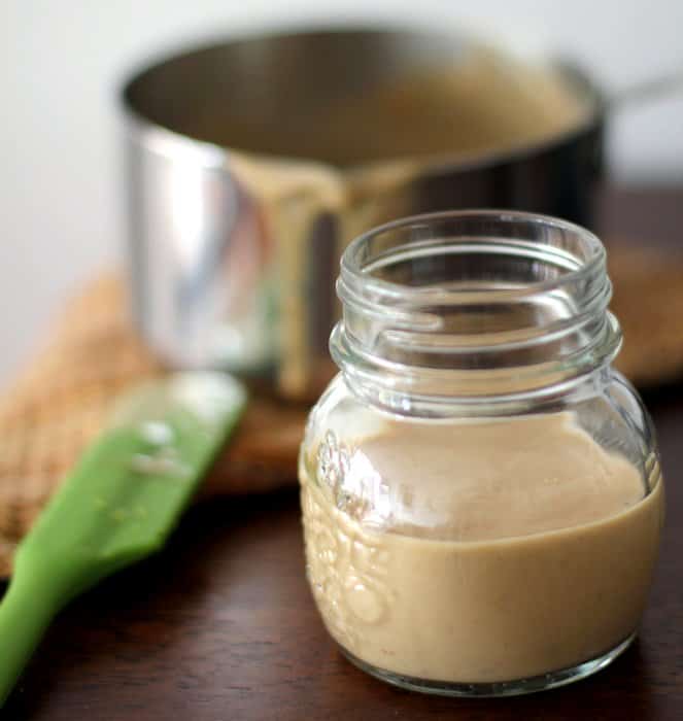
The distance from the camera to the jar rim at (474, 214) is 18.3 in.
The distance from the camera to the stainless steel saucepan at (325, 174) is 22.3 in.
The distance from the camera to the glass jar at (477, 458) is 17.1 in.
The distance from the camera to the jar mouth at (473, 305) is 18.4 in.
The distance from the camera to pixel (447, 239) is 18.4 in.
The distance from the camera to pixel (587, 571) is 16.9 in.
